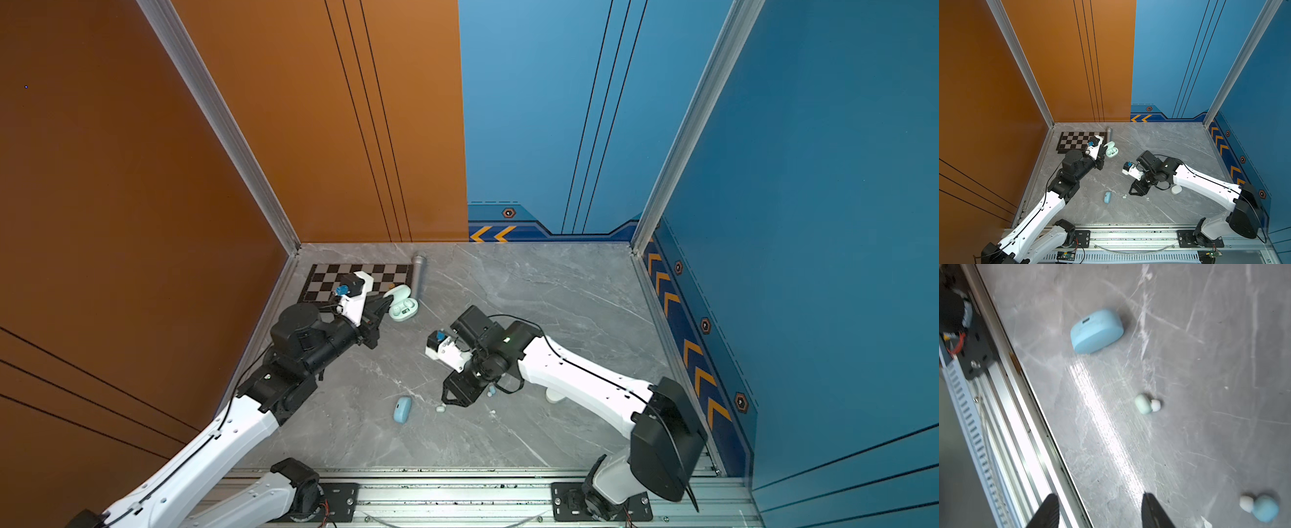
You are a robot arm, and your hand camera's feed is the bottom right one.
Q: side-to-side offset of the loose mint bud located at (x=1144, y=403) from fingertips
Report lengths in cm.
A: The horizontal offset in the image from the tool tip to the loose mint bud located at (x=1144, y=403) is 4.9cm right.
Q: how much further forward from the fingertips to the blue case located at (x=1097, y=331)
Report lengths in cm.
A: The blue case located at (x=1097, y=331) lies ahead of the gripper tips, along the gripper axis, by 14.3cm.
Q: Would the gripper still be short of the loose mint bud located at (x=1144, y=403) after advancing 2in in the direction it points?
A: yes
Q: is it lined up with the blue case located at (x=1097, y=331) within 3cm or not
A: no
